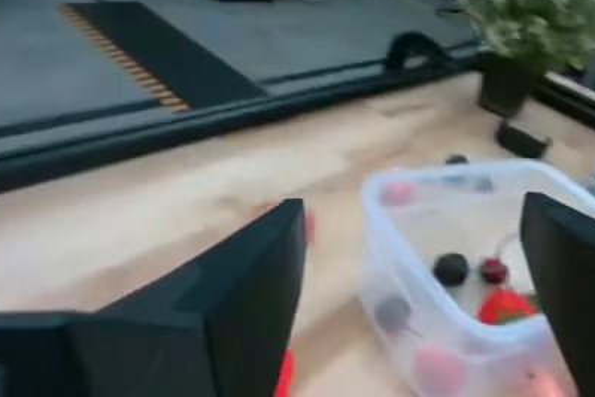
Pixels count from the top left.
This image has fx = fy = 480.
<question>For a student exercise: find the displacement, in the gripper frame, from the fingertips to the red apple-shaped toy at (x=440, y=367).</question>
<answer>Right: 2.6 cm, down: 13.6 cm and forward: 8.8 cm.</answer>
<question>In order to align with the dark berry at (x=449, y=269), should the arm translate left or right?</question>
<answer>Right.</answer>
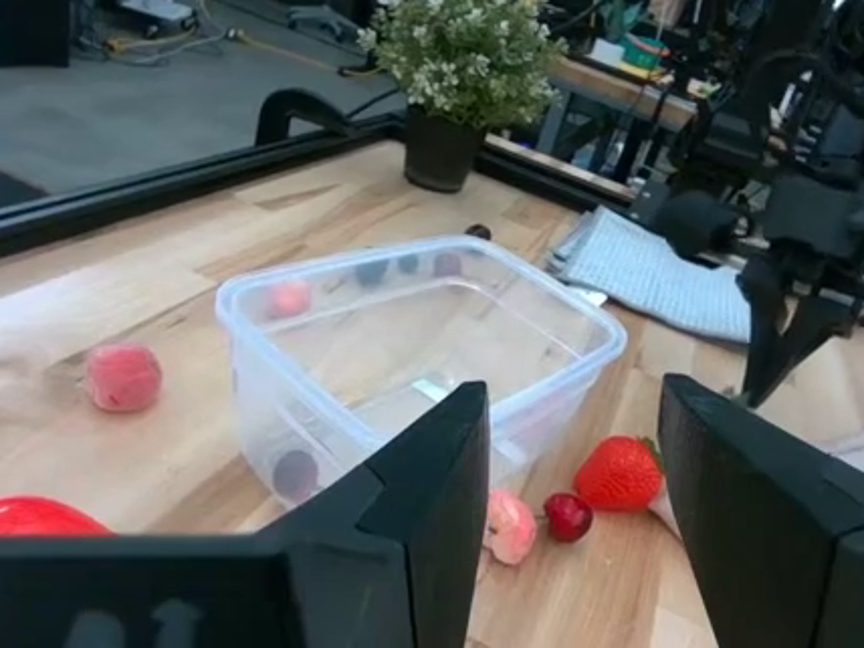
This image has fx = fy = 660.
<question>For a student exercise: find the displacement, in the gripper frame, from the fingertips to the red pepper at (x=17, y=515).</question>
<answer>Left: 15.6 cm, down: 7.2 cm and forward: 6.0 cm.</answer>
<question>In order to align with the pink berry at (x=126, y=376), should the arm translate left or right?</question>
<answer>Left.</answer>
